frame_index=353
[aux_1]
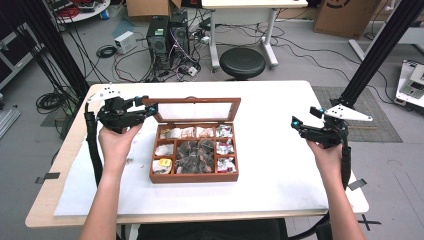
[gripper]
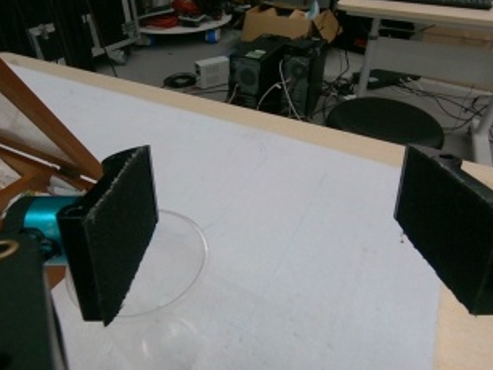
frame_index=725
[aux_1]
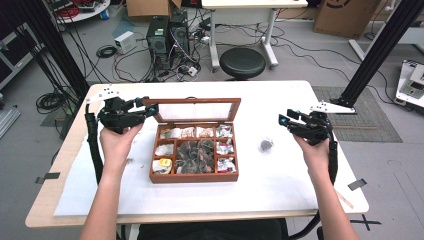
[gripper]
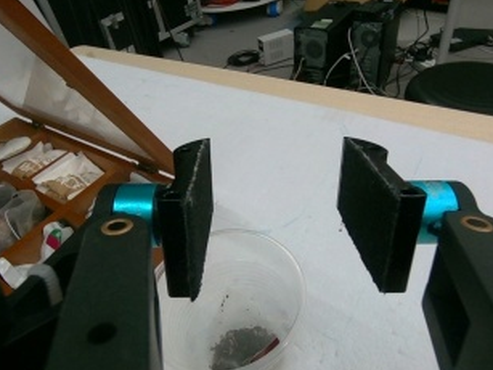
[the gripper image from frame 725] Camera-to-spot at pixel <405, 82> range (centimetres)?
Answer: Roughly 181 cm from the viewpoint.
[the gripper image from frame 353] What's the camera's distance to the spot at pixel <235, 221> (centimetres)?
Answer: 33 cm.
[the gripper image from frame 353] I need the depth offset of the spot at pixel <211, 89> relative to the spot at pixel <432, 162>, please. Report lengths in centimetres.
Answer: About 210 cm.
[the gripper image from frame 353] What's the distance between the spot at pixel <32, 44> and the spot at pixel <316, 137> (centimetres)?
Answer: About 177 cm apart.
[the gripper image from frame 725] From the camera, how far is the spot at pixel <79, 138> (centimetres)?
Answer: Its depth is about 35 cm.
